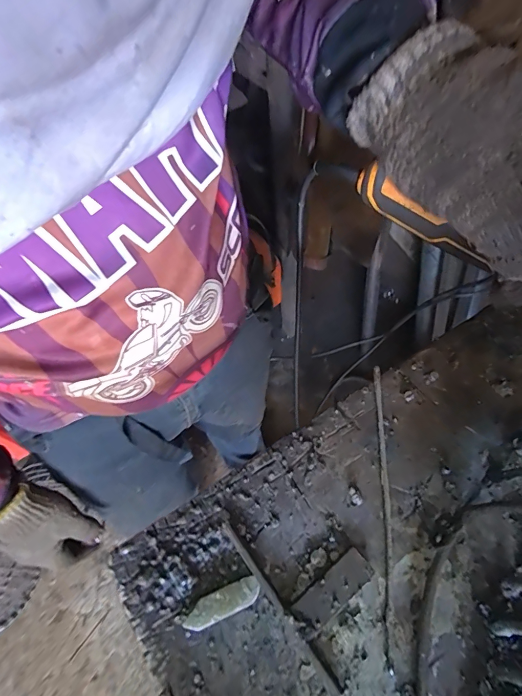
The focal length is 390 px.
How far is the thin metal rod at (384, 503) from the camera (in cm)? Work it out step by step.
Opposite edges: (378, 367), (392, 675)
Real size parallel to the image plane ≈ 17.1 cm
Apparent size = √((392 - 378)² + (675 - 367)²) = 308 px
Depth = focal length · real size / apparent size = 390 · 17.1 / 308 = 21.7 cm
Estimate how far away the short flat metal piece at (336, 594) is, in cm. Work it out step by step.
Opposite edges: (300, 621), (365, 559)
Real size parallel to the image plane ≈ 4.4 cm
Apparent size = √((365 - 300)² + (621 - 559)²) = 90 px
Depth = focal length · real size / apparent size = 390 · 4.4 / 90 = 19.1 cm
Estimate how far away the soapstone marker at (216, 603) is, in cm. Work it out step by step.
Opposite edges: (181, 625), (260, 585)
Real size parallel to the image plane ≈ 4.3 cm
Apparent size = √((260 - 181)² + (625 - 585)²) = 89 px
Depth = focal length · real size / apparent size = 390 · 4.3 / 89 = 18.8 cm
